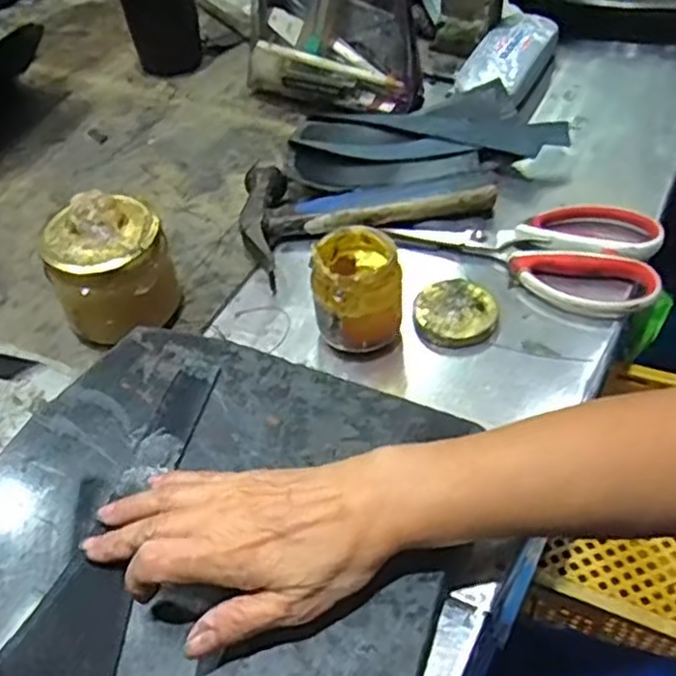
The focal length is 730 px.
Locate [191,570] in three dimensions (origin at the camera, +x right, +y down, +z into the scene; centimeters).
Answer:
(-6.4, 10.2, 32.1)

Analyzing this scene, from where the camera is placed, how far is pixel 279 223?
0.579 m

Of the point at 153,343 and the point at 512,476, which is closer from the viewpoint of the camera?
the point at 512,476

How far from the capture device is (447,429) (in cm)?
42.8

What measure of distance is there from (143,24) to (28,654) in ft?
2.128

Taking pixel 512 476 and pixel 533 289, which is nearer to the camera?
pixel 512 476

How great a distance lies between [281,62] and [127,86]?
187mm

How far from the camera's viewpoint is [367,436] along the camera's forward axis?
0.419 meters

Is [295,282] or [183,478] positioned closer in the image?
[183,478]

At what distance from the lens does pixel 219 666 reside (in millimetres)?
338

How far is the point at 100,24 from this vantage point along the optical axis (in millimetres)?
894

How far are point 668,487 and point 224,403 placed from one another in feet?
0.793

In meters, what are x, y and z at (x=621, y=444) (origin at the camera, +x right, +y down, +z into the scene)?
(0.131, 0.049, 0.340)

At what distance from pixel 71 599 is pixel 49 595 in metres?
0.011

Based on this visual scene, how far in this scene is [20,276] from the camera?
596 millimetres

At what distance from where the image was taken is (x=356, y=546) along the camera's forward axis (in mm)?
338

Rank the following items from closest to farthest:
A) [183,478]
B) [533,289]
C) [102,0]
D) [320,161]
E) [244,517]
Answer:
[244,517] < [183,478] < [533,289] < [320,161] < [102,0]

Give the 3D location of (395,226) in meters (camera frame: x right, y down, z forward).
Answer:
(0.045, -0.088, 0.582)

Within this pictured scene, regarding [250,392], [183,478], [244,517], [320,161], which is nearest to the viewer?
[244,517]

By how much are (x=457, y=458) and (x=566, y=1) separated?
23.50 inches

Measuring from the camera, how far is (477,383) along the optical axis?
47.4 cm

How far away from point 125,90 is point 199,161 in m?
0.161

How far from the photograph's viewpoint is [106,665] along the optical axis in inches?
13.37
